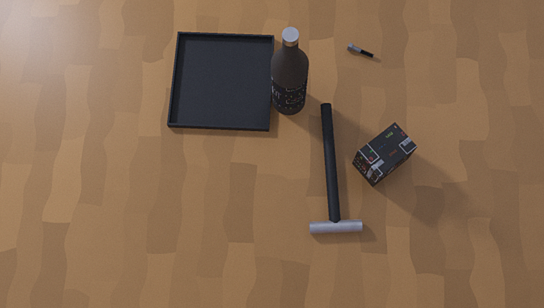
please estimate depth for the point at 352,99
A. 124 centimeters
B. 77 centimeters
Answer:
A
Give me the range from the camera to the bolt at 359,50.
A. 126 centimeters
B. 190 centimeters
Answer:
A
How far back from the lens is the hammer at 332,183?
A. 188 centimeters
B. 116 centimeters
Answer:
B
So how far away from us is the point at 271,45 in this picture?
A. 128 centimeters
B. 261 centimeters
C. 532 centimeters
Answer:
A
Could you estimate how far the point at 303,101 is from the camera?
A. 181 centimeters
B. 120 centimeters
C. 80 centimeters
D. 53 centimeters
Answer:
B
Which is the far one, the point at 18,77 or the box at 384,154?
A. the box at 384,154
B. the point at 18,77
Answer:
B
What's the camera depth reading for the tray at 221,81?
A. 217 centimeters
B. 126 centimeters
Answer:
B
